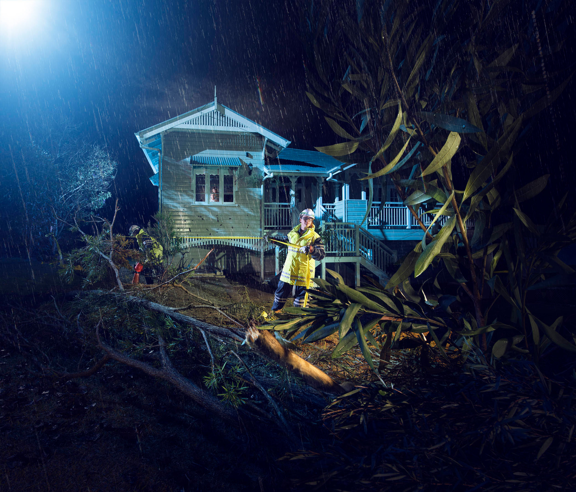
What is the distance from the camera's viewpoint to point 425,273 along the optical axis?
10812 millimetres

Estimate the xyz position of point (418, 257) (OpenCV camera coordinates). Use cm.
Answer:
(68, 6, 173)

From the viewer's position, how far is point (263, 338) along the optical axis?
2.22 meters

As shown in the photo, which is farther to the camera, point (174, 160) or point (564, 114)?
point (174, 160)

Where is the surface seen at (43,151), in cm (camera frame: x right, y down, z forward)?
(-1686, -650, 2291)

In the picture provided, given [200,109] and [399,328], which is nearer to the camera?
[399,328]

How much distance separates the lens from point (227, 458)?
2.23 meters

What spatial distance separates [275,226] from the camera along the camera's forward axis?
48.7 feet

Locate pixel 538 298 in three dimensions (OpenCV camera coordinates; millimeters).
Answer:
(1569, 332, 2080)

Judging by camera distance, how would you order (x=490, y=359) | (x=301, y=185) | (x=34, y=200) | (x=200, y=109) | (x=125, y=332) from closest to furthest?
1. (x=490, y=359)
2. (x=125, y=332)
3. (x=200, y=109)
4. (x=301, y=185)
5. (x=34, y=200)

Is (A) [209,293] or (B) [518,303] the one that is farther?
(A) [209,293]

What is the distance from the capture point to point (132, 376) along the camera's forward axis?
3.49 metres

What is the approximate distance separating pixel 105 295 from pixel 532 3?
4.85 meters

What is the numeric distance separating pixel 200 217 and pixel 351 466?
1351 centimetres

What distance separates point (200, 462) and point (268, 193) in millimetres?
17504

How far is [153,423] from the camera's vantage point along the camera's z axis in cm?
261

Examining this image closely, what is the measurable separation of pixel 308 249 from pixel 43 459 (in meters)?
4.50

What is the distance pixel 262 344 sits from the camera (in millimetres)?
2230

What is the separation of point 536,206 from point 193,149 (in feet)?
45.0

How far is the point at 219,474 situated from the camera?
81.3 inches

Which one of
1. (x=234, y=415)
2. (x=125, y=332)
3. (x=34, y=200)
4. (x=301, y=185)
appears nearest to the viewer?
(x=234, y=415)

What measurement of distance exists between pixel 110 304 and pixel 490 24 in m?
4.47

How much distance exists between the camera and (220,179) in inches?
557
